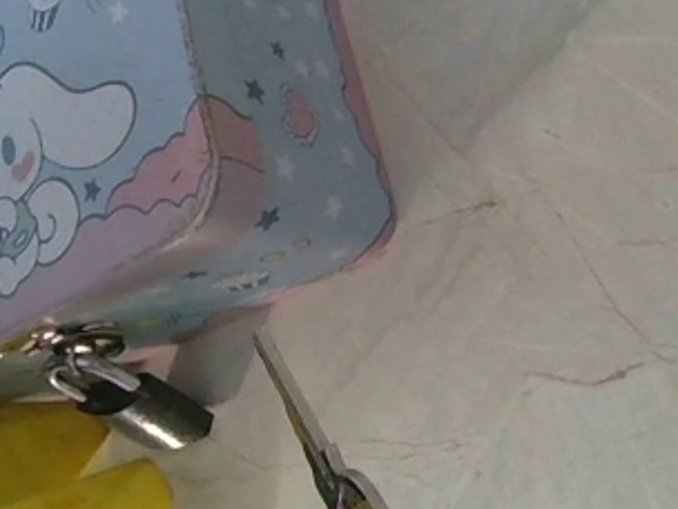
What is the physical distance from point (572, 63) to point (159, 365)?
0.164 meters

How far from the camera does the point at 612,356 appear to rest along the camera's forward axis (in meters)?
0.206

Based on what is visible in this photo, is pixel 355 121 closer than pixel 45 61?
No

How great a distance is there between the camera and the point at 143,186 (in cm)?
19.2

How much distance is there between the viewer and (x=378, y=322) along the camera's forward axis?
24.5cm

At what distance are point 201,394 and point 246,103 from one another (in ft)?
0.388

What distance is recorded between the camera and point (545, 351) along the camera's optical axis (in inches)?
8.49

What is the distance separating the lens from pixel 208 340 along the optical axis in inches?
11.12

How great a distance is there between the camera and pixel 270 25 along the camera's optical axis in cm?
22.0

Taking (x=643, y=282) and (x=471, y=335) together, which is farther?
(x=471, y=335)

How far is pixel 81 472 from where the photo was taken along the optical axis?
1.031 feet

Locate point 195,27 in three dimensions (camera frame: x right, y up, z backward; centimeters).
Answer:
(-3.1, 4.9, -19.1)

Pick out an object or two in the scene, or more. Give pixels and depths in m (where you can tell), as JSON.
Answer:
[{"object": "padlock", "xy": [157, 409], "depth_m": 0.263}, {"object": "key", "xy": [297, 414]}, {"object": "tin", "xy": [85, 103], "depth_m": 0.205}]

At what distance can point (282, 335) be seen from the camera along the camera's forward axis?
0.265 metres

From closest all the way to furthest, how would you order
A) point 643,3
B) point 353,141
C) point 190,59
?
point 190,59, point 643,3, point 353,141

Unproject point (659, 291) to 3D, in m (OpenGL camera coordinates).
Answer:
(0.074, -0.008, -0.201)

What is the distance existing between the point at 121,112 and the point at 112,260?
0.033 metres

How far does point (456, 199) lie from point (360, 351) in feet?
0.167
